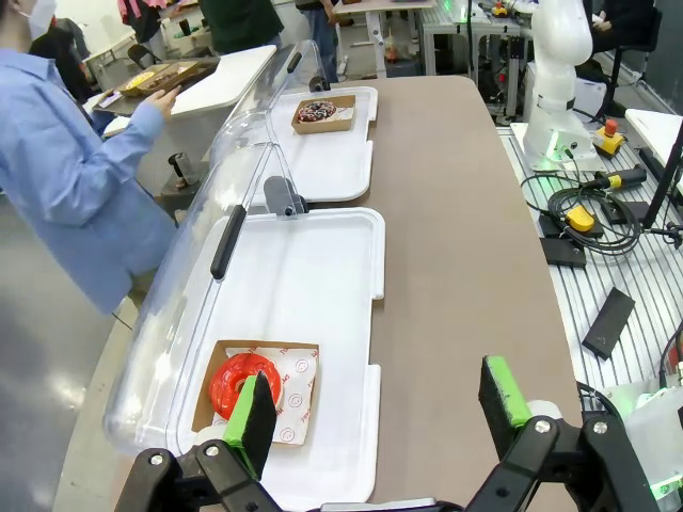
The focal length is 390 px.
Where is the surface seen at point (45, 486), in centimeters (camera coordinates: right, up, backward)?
(-116.8, -90.3, -106.0)

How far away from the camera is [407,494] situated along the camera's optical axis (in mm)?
364

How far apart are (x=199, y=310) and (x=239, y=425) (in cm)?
44.9

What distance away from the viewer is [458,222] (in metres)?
0.649

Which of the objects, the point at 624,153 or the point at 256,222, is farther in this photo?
the point at 624,153

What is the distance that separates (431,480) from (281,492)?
0.164 metres

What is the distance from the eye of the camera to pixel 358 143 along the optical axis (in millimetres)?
828

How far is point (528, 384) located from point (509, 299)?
0.458 feet

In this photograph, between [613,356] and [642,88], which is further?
[642,88]

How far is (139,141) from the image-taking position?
60.9cm

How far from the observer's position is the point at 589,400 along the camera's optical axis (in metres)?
0.554

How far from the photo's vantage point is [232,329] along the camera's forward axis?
0.506 meters

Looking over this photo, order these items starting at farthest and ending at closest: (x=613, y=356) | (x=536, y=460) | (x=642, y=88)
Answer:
(x=642, y=88), (x=613, y=356), (x=536, y=460)

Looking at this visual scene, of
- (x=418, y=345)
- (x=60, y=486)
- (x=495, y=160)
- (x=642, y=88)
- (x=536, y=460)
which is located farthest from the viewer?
(x=642, y=88)

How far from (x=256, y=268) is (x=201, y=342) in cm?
14.4

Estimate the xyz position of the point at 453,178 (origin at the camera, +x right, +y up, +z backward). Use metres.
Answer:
(0.238, 0.171, -0.735)

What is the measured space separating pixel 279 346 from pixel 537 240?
46.4 centimetres

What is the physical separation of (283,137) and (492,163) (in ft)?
1.562

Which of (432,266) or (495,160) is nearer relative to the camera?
(432,266)

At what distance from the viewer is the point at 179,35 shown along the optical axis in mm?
3012

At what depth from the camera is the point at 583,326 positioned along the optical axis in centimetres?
65.4

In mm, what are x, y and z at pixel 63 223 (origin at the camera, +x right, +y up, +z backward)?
(-473, 72, -562)

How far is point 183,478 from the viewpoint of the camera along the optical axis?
0.091 m
